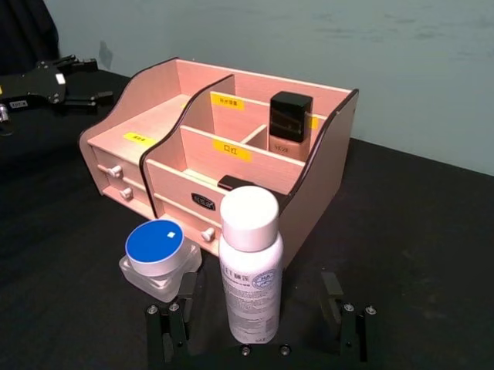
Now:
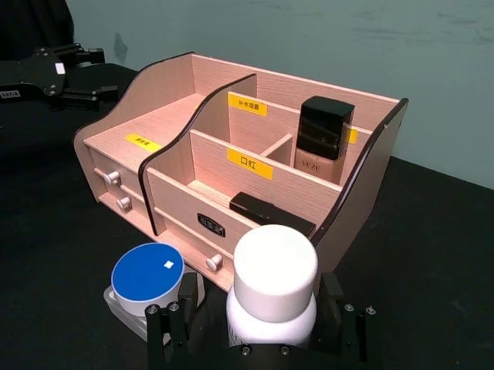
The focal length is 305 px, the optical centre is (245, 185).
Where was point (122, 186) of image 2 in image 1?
[124, 178]
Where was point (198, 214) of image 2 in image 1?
[192, 194]
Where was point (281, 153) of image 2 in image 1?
[258, 141]
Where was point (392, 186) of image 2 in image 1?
[358, 165]
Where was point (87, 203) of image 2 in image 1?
[92, 197]
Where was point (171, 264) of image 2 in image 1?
[173, 234]
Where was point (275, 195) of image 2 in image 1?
[254, 175]
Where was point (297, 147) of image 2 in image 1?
[270, 134]
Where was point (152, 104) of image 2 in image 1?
[144, 106]
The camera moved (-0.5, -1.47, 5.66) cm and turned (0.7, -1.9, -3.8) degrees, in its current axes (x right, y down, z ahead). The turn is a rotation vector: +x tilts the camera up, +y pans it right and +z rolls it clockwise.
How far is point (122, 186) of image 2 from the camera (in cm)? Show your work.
In image 1: (124, 178)
Lens distortion: small
Without the rotation = (124, 178) rotated by (-0.7, 1.9, 3.8) degrees = (136, 174)
Disparity in x = 136 − 122 = 14 px
Pixels from centre = 136 − 245 = -109 px
Depth = (focal length × move right − pixels from centre × move ahead) ÷ disparity = (305 × (-0.5) − (-109) × 5.66) ÷ 14 = (-152.5 − (-616.94)) ÷ 14 = 464.44 ÷ 14 = 33.2 cm
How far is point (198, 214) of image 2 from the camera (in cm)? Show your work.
In image 1: (192, 194)
Lens distortion: small
Without the rotation = (192, 194) rotated by (-0.7, 1.9, 3.8) degrees = (202, 194)
Disparity in y = 194 − 214 = -20 px
Pixels from centre = 194 − 185 = 9 px
Depth = (focal length × move down − pixels from centre × move ahead) ÷ disparity = (305 × (-1.47) − 9 × 5.66) ÷ (-20) = (-448.35 − 50.94) ÷ (-20) = -499.29 ÷ (-20) = 25.0 cm
